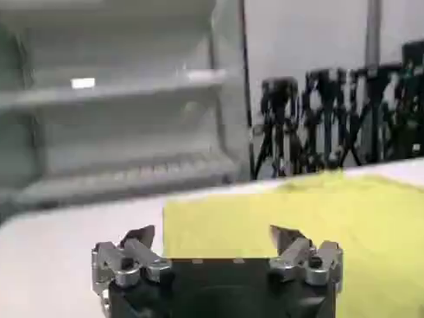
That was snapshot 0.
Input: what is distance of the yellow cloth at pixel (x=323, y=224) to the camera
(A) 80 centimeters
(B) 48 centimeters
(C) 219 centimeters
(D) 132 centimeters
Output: (B)
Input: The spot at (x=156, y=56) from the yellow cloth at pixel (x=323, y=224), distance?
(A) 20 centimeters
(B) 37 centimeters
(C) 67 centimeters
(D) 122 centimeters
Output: (D)
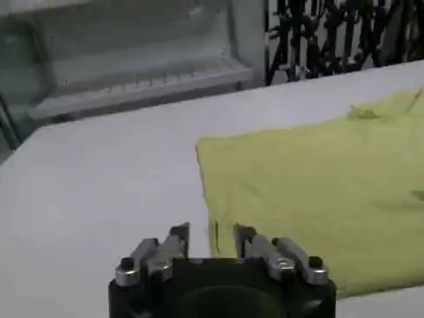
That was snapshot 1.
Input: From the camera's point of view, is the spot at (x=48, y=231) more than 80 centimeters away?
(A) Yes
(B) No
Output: (B)
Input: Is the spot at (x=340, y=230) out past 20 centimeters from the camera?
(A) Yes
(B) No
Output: (A)
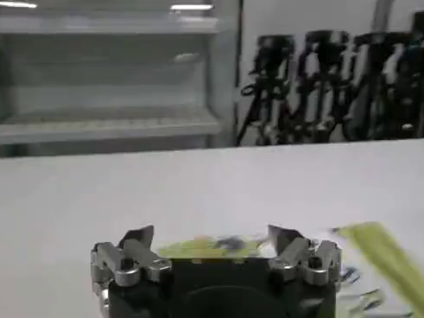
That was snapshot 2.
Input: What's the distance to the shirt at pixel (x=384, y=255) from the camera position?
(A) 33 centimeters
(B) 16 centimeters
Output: (A)
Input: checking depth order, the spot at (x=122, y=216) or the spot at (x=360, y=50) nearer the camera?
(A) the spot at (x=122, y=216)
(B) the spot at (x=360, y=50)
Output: (A)
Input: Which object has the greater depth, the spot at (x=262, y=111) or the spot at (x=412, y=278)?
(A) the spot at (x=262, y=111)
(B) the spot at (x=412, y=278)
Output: (A)
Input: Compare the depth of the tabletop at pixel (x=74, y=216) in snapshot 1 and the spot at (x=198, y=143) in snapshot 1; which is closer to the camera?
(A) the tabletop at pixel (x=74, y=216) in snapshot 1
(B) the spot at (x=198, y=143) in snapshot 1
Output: (A)
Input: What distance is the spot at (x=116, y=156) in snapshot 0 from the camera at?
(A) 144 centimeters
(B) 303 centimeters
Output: (A)
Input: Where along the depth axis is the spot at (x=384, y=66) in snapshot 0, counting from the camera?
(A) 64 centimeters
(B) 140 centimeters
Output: (B)
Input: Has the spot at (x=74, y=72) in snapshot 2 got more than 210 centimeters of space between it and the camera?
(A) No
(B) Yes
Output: (A)
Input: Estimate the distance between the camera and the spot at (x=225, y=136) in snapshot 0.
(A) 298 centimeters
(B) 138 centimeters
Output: (B)
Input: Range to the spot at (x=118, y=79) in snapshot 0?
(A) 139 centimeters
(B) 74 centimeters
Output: (A)
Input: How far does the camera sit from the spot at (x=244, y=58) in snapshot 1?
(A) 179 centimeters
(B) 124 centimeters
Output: (B)
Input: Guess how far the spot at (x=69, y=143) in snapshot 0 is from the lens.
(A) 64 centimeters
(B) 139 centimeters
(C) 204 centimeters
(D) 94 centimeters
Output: (B)
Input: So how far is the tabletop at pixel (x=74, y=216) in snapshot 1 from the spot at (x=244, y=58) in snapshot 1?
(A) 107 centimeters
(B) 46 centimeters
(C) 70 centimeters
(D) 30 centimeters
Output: (A)
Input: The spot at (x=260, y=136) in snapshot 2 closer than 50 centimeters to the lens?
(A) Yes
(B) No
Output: (B)
